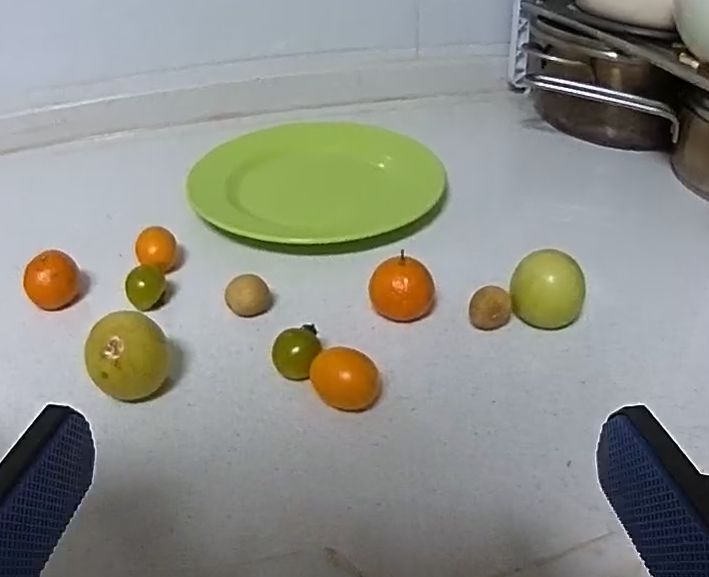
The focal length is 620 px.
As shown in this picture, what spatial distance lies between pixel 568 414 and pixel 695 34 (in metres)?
0.350

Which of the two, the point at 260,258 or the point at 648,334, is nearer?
the point at 648,334

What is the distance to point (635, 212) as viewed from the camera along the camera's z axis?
1.636 feet

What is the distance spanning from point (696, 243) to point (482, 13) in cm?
40.9

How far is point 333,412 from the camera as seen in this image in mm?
327

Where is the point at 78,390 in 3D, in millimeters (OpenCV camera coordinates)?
(-161, 63, 333)

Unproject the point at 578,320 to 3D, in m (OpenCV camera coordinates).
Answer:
(0.147, 0.023, 0.384)

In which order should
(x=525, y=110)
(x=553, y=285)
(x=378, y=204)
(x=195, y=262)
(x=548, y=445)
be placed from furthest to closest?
(x=525, y=110), (x=378, y=204), (x=195, y=262), (x=553, y=285), (x=548, y=445)

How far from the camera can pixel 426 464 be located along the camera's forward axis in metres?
0.298

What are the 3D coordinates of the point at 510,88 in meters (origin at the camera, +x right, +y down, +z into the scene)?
(0.203, -0.256, 0.748)

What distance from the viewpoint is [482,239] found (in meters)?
0.465

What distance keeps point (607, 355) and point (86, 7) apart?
0.601 metres

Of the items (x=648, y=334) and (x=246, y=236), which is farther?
(x=246, y=236)

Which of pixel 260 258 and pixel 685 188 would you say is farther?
pixel 685 188

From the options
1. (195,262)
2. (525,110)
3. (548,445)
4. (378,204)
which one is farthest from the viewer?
(525,110)

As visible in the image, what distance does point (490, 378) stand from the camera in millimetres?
346

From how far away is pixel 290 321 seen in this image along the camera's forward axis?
15.23 inches

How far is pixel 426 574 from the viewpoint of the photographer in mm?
247

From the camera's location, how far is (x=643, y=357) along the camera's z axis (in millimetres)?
354

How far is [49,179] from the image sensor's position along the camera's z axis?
0.558 metres

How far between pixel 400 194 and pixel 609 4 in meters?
0.307

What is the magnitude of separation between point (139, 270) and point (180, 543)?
19.6 cm

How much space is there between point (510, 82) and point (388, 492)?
23.71 inches
